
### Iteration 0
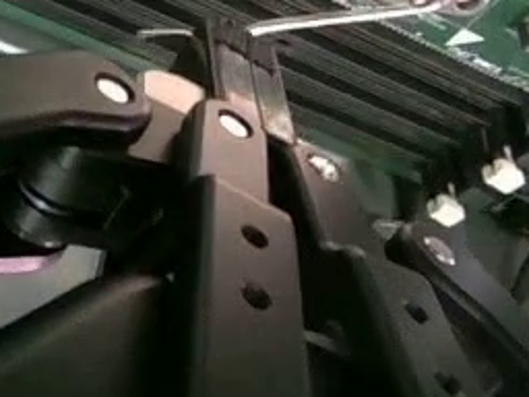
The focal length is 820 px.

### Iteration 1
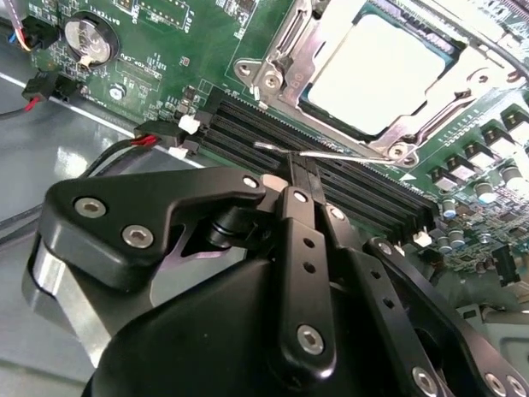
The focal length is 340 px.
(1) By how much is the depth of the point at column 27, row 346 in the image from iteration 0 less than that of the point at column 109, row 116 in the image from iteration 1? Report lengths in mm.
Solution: 109 mm
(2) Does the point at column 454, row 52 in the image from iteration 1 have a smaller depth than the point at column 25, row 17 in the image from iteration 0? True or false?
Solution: True
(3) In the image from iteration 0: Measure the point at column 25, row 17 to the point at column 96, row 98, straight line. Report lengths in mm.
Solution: 95 mm
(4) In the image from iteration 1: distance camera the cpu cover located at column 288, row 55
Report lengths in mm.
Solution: 135 mm
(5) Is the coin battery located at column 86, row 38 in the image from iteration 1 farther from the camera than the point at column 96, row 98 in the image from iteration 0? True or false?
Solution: True
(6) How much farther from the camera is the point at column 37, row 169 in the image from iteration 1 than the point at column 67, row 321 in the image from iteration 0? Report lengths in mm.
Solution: 76 mm
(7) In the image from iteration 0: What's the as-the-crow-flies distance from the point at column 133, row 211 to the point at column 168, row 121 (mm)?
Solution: 17 mm
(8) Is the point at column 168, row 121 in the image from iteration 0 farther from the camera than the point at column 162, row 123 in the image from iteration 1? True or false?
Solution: False
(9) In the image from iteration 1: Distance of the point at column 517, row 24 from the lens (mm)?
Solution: 117 mm
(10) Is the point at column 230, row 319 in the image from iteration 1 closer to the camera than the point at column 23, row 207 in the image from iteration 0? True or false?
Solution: True
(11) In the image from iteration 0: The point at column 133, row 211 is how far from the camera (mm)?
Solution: 115 mm
